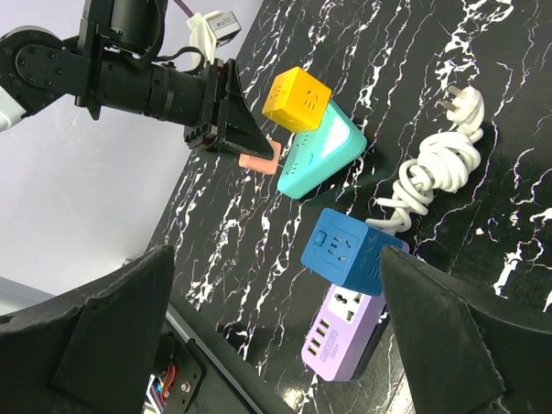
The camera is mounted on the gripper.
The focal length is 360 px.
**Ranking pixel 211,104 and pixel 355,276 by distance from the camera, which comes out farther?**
Of pixel 211,104 and pixel 355,276, the more remote from the camera is pixel 211,104.

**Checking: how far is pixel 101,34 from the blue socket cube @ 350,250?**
The distance from pixel 101,34 to the blue socket cube @ 350,250 is 11.7 inches.

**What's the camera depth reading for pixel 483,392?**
Pixel 483,392 is at a depth of 2.9 inches.

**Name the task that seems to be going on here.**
Handling or sorting power sockets

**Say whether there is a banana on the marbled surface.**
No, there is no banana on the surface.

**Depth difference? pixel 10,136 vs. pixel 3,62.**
The extra depth of pixel 10,136 over pixel 3,62 is 13.2 inches.

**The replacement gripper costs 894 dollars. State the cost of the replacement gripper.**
894 dollars

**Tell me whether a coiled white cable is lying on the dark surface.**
Yes, it is.

